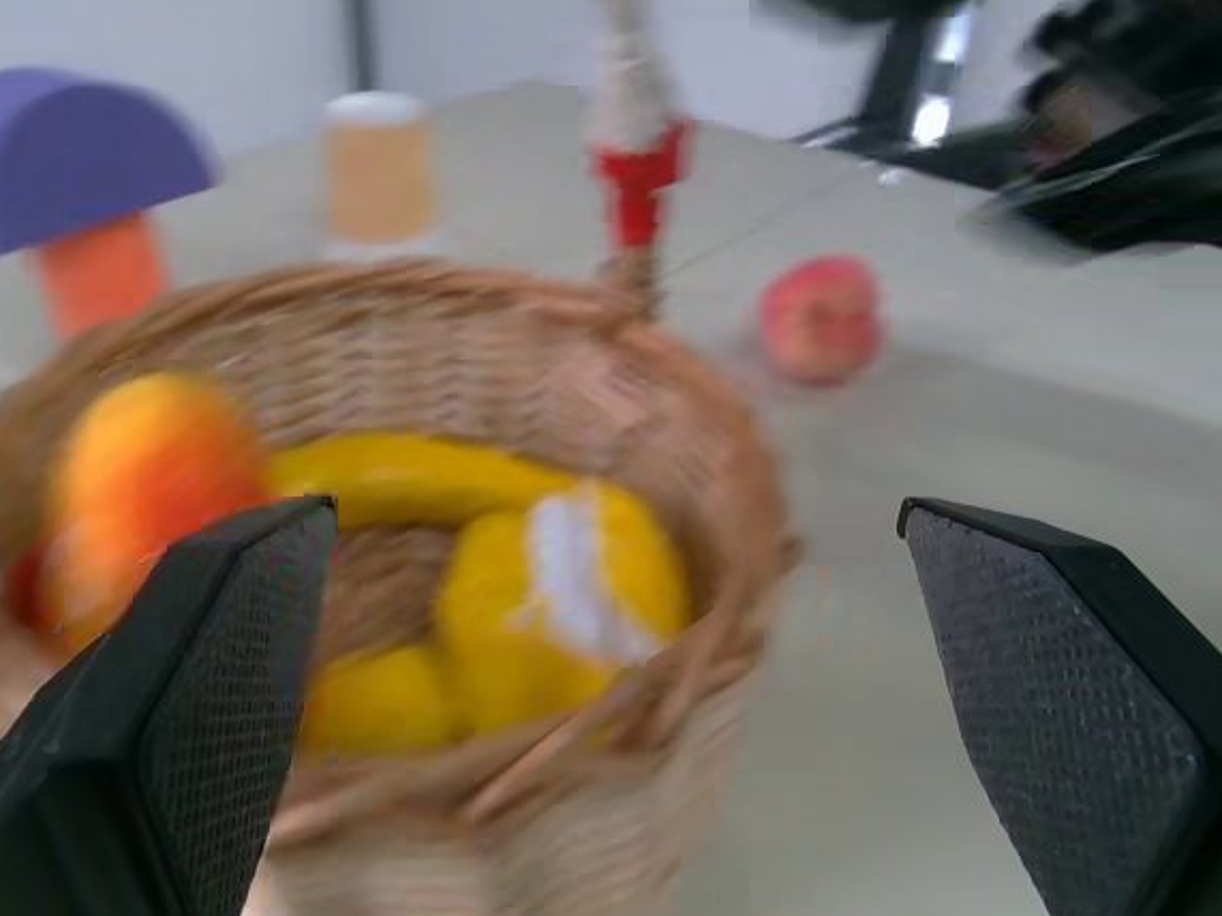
[request] Which half of the photo would you search to find the peach, left or right?
[reply] right
[request] Which way, left or right, should the robot turn its wrist to bring the peach to the middle of the picture?
[reply] right
